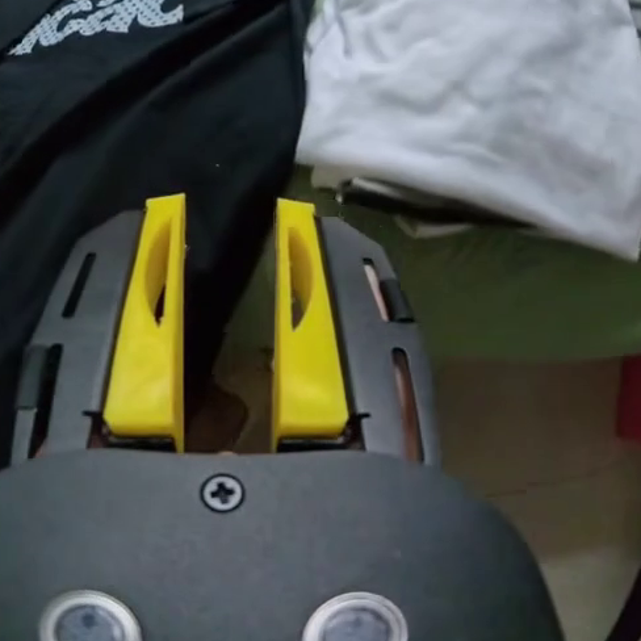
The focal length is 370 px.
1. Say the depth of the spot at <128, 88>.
9.3 in
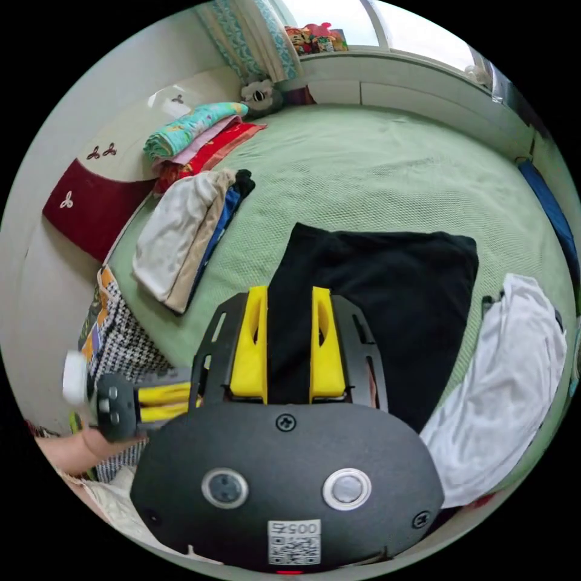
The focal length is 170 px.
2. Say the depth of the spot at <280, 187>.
15.3 in
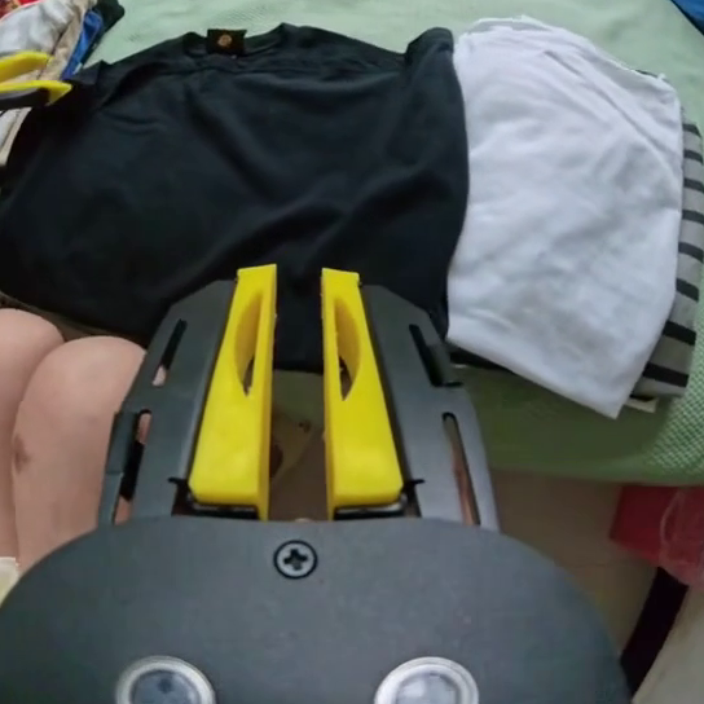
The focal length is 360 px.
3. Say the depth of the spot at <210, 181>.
12.3 in
